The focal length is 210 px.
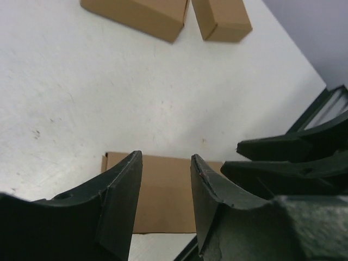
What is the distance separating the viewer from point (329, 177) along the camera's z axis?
14.2cm

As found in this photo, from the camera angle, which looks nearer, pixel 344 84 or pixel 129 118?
pixel 129 118

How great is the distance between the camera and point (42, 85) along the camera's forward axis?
0.315 m

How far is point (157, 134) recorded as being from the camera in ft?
1.179

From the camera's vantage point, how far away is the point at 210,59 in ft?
1.468

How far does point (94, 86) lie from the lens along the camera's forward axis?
343 mm

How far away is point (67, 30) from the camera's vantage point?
35.1 centimetres

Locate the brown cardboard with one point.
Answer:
(163, 190)

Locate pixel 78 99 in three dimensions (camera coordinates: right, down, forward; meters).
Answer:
(-0.145, -0.052, 0.328)

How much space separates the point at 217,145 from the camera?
0.397 meters

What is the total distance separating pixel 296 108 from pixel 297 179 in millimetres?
414

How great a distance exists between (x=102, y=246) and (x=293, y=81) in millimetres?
585

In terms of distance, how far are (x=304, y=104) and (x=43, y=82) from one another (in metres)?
0.553

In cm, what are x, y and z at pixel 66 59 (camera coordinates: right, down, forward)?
(-17.0, -11.7, 33.8)

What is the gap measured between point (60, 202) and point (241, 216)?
50 millimetres

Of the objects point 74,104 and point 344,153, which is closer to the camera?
point 344,153

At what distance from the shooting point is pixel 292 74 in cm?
53.3
